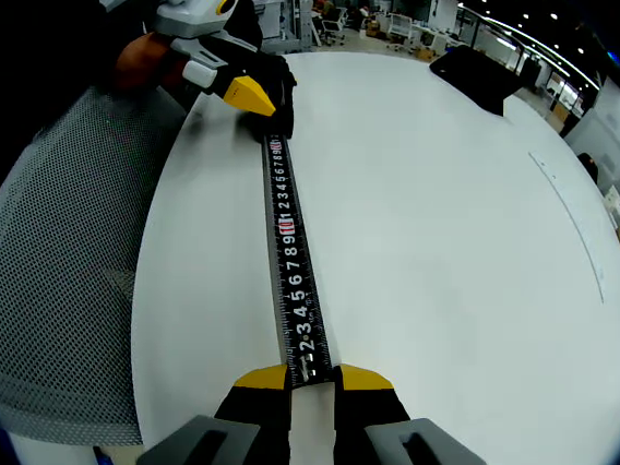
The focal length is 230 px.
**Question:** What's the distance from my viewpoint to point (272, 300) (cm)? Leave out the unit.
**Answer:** 14.6

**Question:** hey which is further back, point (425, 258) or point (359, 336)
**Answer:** point (425, 258)

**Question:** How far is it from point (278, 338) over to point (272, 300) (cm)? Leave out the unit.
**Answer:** 2.6

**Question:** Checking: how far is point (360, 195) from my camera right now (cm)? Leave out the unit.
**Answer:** 19.2

